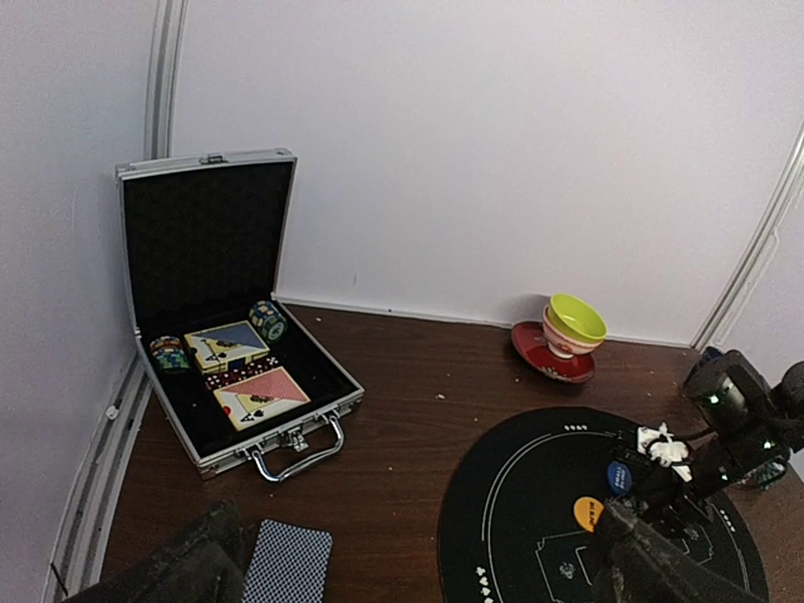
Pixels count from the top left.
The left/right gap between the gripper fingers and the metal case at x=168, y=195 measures 25.3 cm left.
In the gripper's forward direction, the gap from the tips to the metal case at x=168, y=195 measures 32.2 cm.
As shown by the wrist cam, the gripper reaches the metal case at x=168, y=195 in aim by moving up.
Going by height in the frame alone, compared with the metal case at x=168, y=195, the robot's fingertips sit lower.
